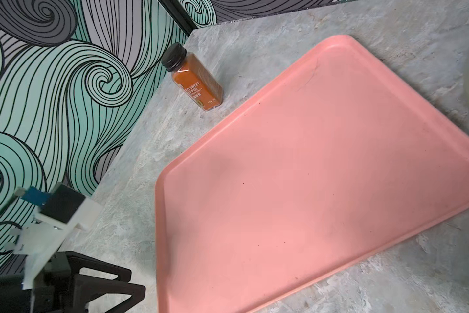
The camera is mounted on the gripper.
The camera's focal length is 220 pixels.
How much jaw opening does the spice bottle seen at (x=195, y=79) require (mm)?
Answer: Looks like 52 millimetres.
